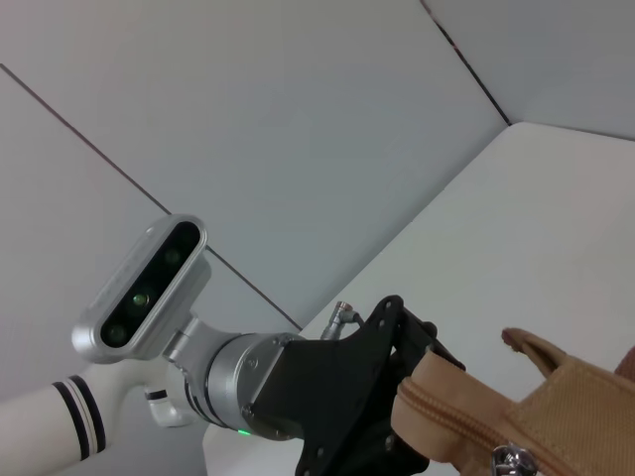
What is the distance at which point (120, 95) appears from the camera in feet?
2.21

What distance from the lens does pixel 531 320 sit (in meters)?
0.54

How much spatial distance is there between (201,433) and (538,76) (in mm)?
624

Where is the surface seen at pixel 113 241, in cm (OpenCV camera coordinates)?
(-25.2, 0.2, 72.4)

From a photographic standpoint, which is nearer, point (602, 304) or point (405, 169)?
point (602, 304)

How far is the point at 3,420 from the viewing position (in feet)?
1.39

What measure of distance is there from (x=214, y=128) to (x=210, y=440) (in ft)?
1.29

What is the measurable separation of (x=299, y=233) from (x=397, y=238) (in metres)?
0.13

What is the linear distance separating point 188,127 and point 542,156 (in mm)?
415

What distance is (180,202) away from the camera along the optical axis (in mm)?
732

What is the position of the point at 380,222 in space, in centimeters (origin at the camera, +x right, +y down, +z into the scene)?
(7.7, -2.3, 82.2)

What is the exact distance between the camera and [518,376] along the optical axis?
0.51 metres

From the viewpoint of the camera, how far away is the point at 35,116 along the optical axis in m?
0.66

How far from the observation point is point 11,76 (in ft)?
2.10

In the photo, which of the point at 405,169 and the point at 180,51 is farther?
the point at 405,169

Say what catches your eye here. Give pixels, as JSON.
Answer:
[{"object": "bag", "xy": [575, 417]}, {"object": "zipper", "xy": [451, 417]}]

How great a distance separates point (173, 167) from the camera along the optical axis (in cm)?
71.6

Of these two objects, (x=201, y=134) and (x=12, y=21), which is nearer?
(x=12, y=21)
